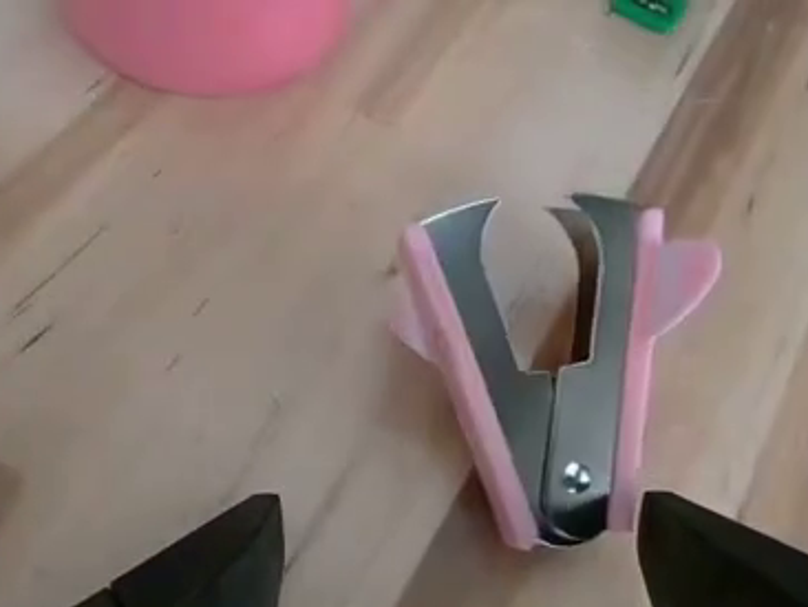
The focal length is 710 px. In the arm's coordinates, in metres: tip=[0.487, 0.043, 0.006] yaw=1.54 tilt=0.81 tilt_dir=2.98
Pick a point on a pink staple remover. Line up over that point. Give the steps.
Pink staple remover: at (555, 378)
Where the gripper would land: (454, 535)
Offset right in the image ≈ 0.013 m
Offset up in the image ≈ 0.021 m
Image right, in the arm's axes = (cos(yaw), sin(yaw)) = (cos(1.54), sin(1.54)) = (0.031, 1.000)
Image up, in the arm's axes = (-sin(yaw), cos(yaw)) = (-1.000, 0.031)
Move = offset right · image right + offset up · image up = 0.013 · (0.031, 1.000) + 0.021 · (-1.000, 0.031) = (-0.021, 0.014) m
Target = tip + move = (0.487, 0.043) + (-0.021, 0.014) = (0.466, 0.057) m
Distance to move = √((-0.021)² + 0.014²) = 0.025 m
Already lined up (within 0.02 m)? 0.025 ≥ 0.02, so no
